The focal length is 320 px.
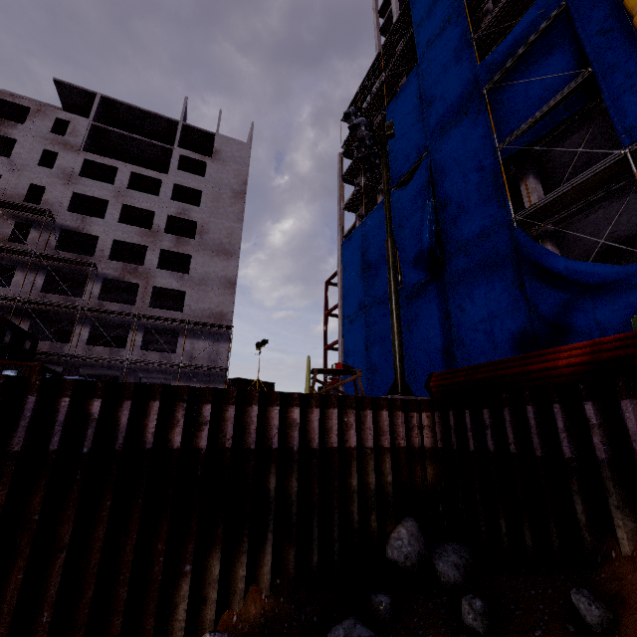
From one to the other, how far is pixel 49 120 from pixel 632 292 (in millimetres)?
44995

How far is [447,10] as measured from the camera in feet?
66.9

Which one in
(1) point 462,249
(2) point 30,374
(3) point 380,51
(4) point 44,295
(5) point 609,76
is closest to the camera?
(5) point 609,76

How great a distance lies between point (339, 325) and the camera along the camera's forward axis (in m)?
32.3

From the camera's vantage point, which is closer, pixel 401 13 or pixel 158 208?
pixel 401 13

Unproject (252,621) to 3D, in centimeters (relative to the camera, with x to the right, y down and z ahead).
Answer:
(-120, 551, 579)

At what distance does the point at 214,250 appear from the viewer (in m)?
33.4

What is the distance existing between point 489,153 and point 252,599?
1909 cm

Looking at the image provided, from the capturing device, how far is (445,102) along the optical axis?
63.2ft

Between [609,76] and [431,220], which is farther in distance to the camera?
[431,220]

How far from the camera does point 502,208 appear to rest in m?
14.5

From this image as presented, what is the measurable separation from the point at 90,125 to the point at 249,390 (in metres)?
39.1

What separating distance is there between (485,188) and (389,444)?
537 inches

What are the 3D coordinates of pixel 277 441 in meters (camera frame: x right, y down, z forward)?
(-0.92, 2.74, 7.10)

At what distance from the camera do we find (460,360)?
50.7 ft

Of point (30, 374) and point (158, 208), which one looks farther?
point (158, 208)

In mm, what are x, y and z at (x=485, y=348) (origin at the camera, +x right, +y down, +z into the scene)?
(7467, 1360, 14266)

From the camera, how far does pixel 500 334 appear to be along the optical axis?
13.7 metres

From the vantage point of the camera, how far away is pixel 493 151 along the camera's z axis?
15422 mm

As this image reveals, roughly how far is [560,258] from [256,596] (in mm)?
13402

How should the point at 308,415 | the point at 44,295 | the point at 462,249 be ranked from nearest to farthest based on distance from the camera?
the point at 308,415, the point at 462,249, the point at 44,295

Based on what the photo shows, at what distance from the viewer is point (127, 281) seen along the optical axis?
29125 millimetres

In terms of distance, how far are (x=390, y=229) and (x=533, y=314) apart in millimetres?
6618
